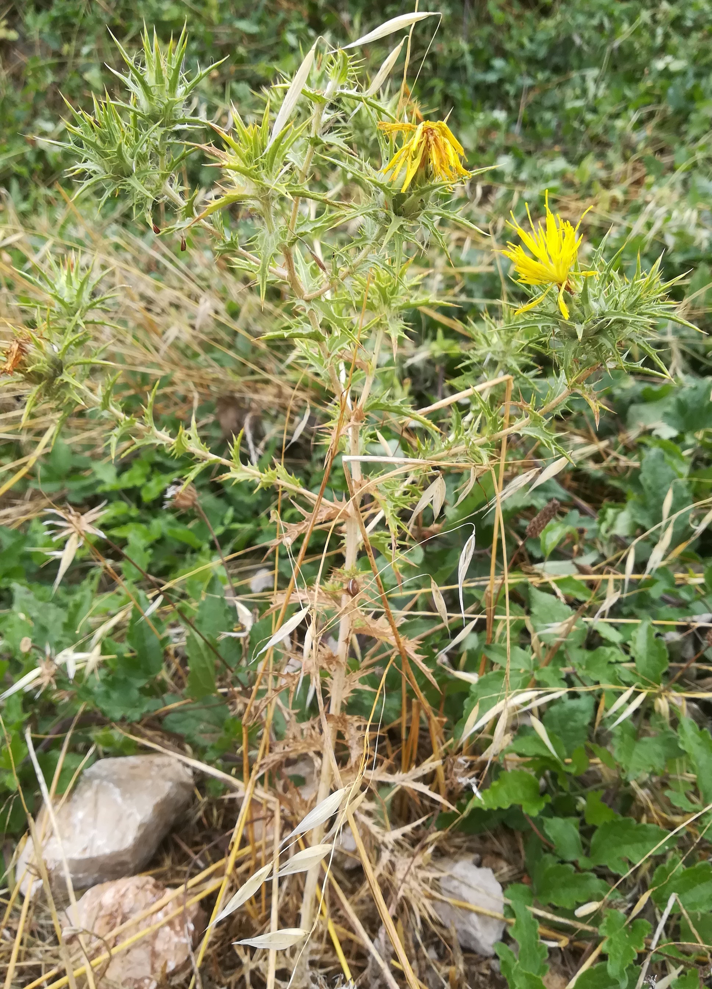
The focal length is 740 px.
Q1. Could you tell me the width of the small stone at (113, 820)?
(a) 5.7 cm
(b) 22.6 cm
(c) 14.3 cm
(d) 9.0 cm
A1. (a)

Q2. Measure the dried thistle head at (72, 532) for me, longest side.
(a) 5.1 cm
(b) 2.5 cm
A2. (a)

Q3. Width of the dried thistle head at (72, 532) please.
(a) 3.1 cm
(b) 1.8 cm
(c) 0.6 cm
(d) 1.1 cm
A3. (a)

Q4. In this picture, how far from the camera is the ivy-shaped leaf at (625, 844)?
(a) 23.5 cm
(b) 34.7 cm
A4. (b)

